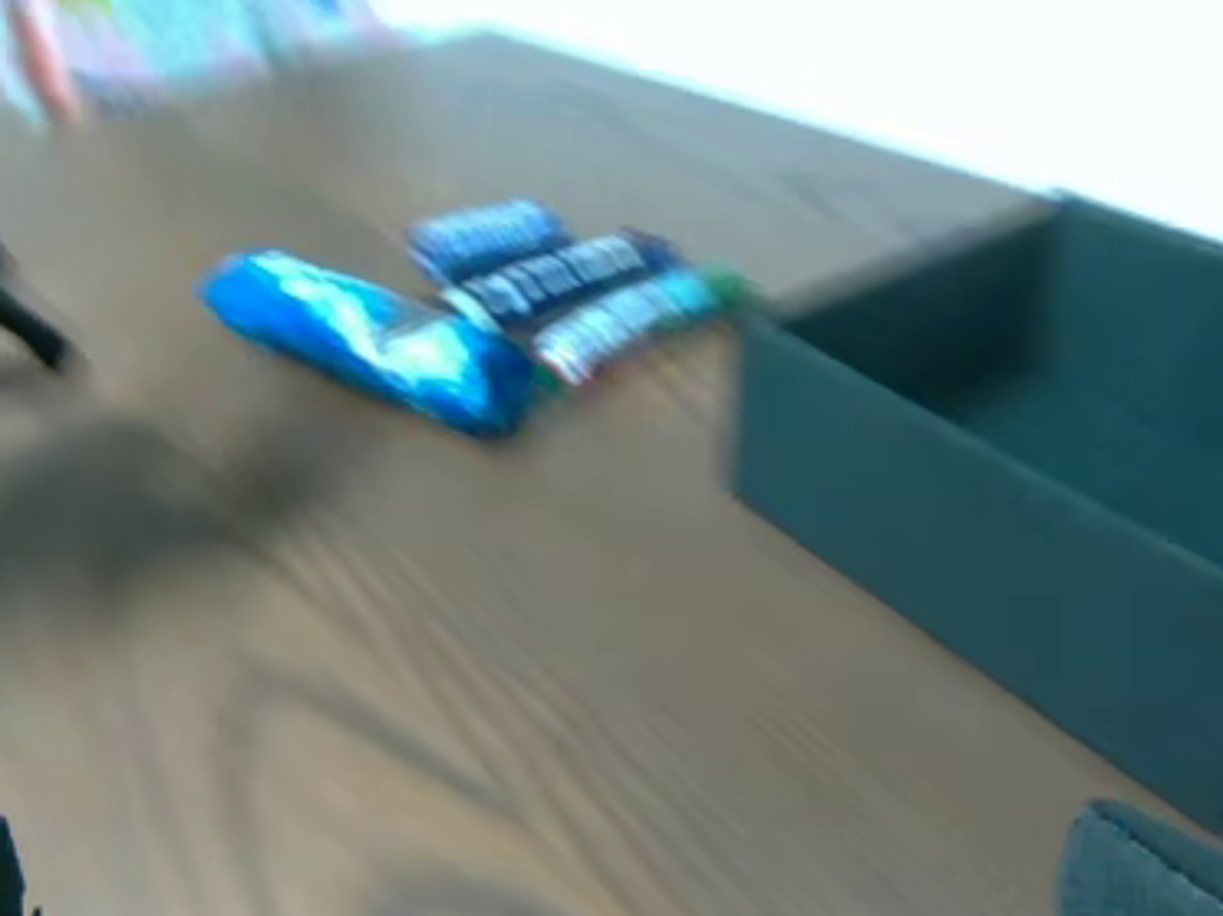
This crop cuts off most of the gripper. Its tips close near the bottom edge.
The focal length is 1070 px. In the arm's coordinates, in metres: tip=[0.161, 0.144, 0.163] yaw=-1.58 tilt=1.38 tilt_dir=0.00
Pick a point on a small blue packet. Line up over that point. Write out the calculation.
Small blue packet: at (390, 344)
Where the gripper would land: below the picture
Error right in the picture ≈ -0.068 m
Error up in the picture ≈ 0.350 m
Picture right, in the arm's axes = (cos(yaw), sin(yaw)) = (cos(-1.58), sin(-1.58)) = (-0.009, -1.000)
Picture up, in the arm's axes = (-sin(yaw), cos(yaw)) = (1.000, -0.009)
Move = error right × picture right + error up × picture up = -0.068 × (-0.009, -1.000) + 0.350 × (1.000, -0.009) = (0.351, 0.065) m
Goal = tip + move = (0.161, 0.144) + (0.351, 0.065) = (0.512, 0.209) m
Distance to move = √(0.351² + 0.065²) = 0.357 m
Lined up before the move (within 0.02 m)? 0.357 ≥ 0.02, so no
